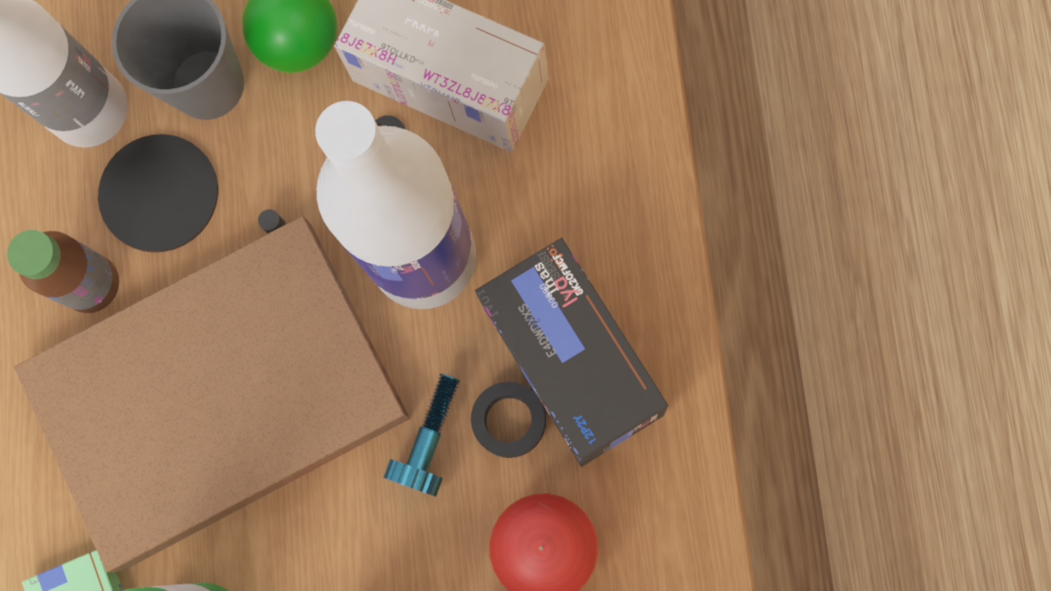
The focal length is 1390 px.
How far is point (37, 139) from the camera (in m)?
1.016
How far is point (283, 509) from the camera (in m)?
0.957
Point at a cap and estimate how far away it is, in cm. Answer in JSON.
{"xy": [270, 221], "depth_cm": 97.0}
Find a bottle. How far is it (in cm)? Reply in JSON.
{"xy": [63, 270], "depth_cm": 90.8}
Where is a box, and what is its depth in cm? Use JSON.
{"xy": [447, 65], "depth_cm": 93.1}
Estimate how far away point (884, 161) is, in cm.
107.3
